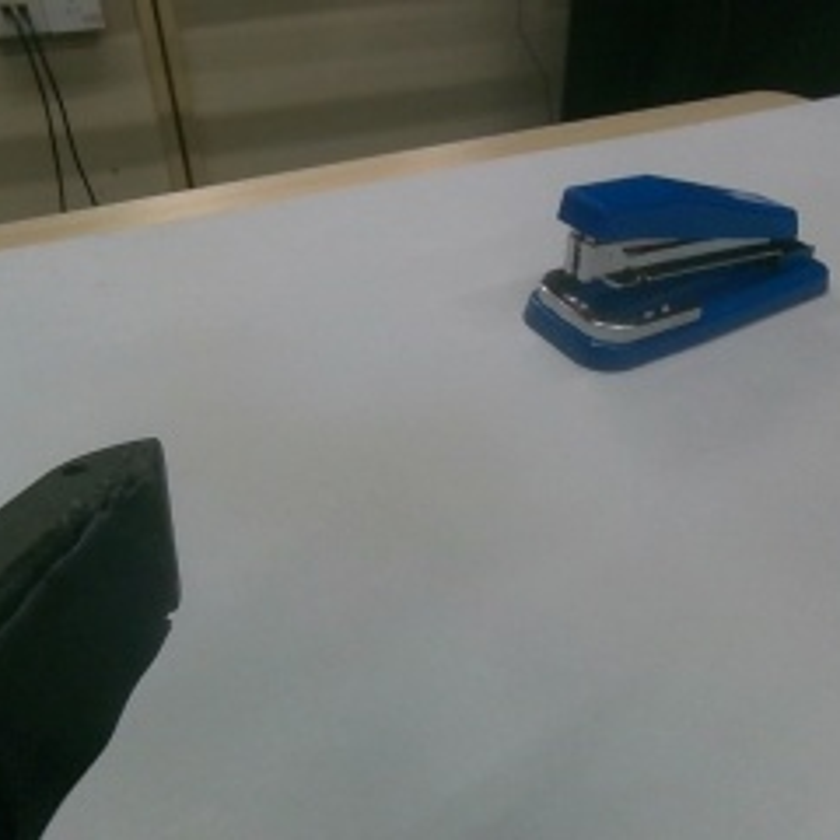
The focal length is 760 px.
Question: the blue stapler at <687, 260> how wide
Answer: 6.4 cm, roughly.

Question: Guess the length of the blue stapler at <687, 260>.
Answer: Looks like 11.7 cm.

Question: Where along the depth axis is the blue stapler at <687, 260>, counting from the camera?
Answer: About 29.8 cm.

